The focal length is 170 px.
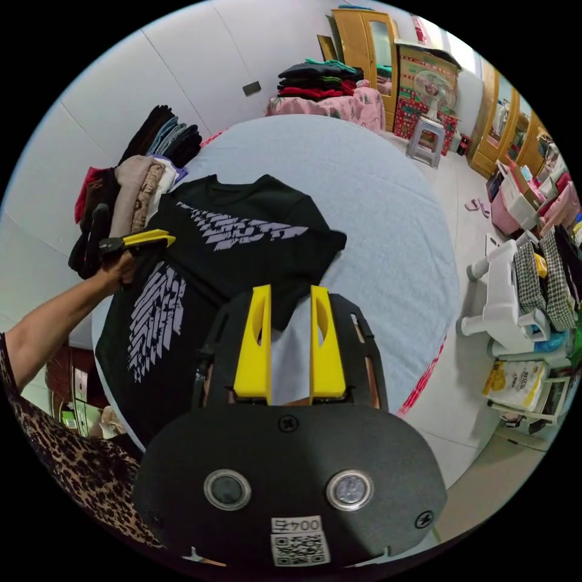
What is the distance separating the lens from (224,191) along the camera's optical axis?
37.5cm

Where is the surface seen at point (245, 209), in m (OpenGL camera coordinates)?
(-0.096, 0.185, -0.326)

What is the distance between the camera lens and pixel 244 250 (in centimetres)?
28.9

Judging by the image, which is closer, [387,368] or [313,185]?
[387,368]

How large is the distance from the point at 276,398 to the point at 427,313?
0.274m

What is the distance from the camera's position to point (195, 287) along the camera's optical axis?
296mm

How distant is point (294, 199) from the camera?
299 mm

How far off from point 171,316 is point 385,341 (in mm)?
403

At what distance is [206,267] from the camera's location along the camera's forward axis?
29.2 cm

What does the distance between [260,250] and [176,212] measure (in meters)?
0.328

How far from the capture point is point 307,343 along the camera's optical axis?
25.4cm

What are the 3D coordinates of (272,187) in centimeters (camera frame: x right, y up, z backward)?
(-3.9, 23.8, -32.5)

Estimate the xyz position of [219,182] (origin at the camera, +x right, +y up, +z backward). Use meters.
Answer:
(-0.207, 0.329, -0.401)

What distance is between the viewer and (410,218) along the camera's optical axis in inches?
10.07

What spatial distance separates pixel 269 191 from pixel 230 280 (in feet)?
0.704

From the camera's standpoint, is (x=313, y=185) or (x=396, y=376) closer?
(x=396, y=376)

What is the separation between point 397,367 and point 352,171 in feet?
1.359

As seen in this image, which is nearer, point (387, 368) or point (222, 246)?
point (387, 368)

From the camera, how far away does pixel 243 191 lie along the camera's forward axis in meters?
0.348

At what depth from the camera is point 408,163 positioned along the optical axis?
29.0cm

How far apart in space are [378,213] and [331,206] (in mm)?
94
